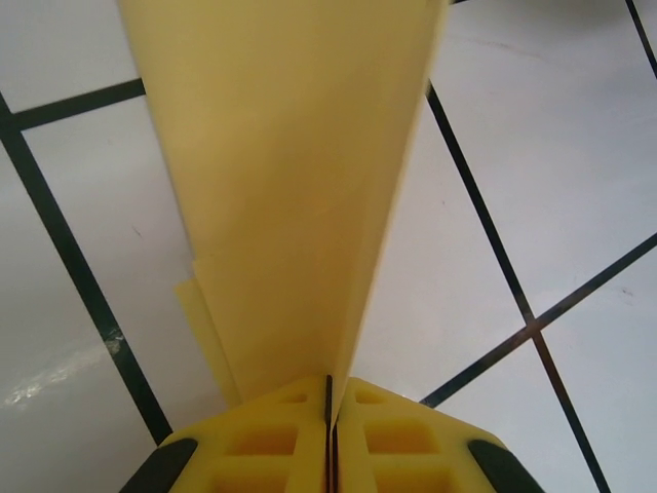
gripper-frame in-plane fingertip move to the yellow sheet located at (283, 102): 12 millimetres left, 61 millimetres up
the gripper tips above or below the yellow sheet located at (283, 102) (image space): below
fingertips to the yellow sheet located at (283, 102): 70 millimetres
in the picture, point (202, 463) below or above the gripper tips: below
